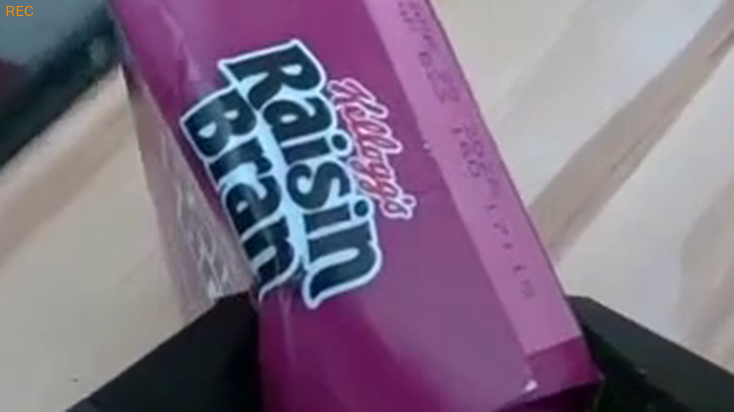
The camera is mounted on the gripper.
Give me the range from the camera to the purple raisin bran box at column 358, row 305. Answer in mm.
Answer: 86 mm
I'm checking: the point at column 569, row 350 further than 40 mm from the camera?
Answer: yep
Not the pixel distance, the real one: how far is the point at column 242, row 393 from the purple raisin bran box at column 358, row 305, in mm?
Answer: 16 mm
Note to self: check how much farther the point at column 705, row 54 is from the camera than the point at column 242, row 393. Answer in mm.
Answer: 172 mm
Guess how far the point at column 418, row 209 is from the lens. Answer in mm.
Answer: 90 mm
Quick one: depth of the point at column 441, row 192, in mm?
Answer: 92 mm
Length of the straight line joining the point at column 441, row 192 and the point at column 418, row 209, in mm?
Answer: 4 mm
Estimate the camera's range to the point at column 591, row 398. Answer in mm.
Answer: 91 mm
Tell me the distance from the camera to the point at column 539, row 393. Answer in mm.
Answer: 84 mm
